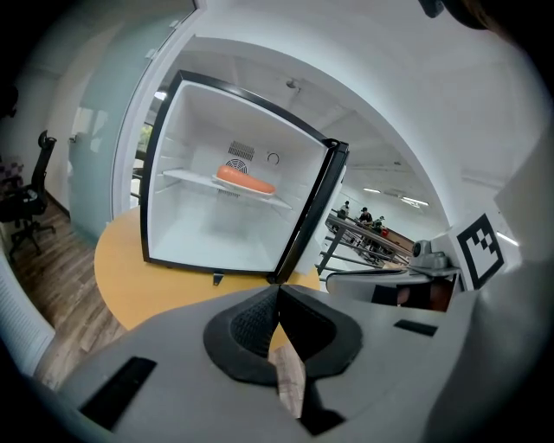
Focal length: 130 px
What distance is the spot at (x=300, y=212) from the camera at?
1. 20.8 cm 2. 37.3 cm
2.

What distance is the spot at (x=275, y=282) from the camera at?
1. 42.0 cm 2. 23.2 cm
1.

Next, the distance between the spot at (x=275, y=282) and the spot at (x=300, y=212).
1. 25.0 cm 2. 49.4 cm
1.

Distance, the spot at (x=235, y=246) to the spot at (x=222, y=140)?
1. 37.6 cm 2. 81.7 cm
1.

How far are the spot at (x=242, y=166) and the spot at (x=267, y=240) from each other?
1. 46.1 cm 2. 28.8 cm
2.

